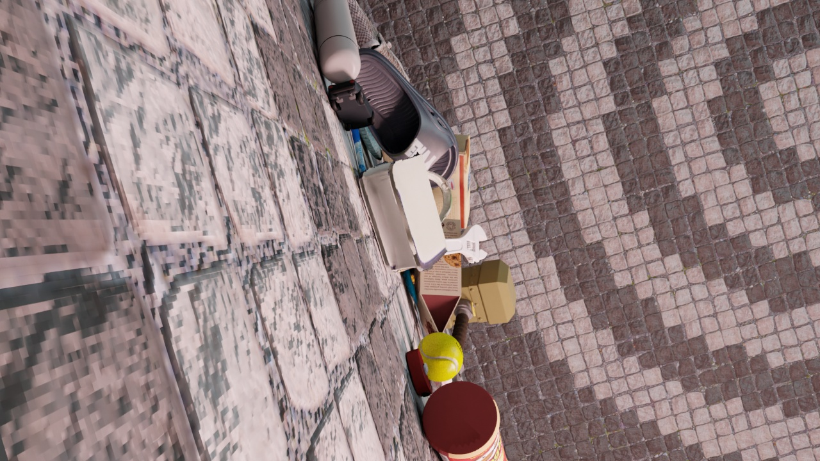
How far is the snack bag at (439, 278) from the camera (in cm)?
102.8
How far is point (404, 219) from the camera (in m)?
0.792
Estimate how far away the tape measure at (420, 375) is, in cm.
71.7
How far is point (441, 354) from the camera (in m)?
0.776
